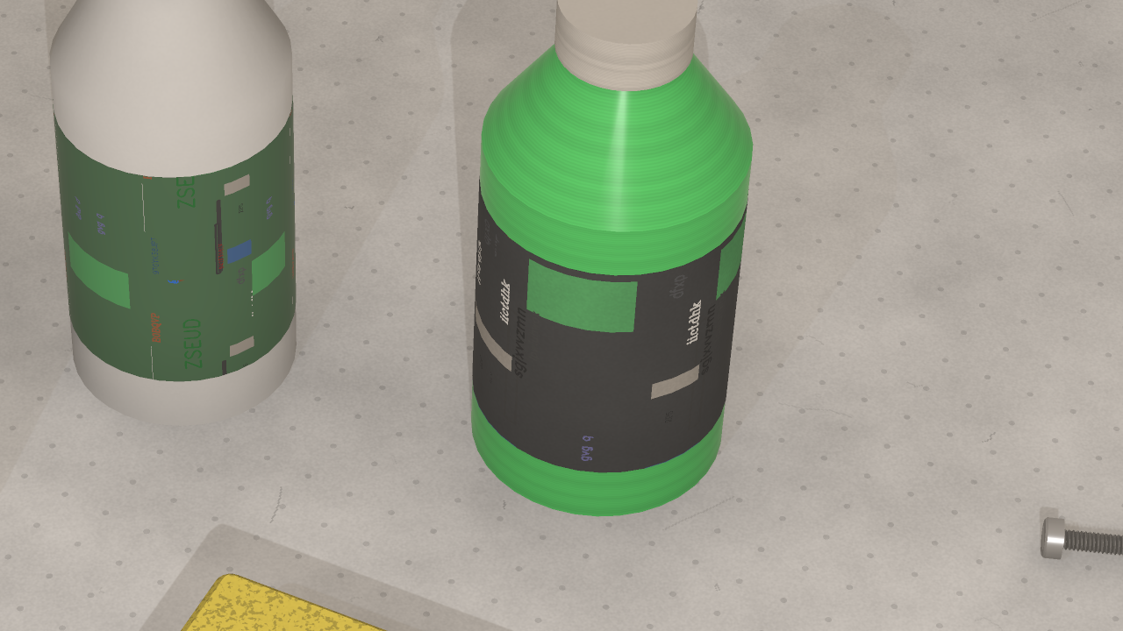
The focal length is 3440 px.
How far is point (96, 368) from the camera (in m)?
0.814
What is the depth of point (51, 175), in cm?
87.8
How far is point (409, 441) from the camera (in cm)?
81.6
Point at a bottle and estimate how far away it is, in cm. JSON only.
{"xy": [608, 262], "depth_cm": 74.5}
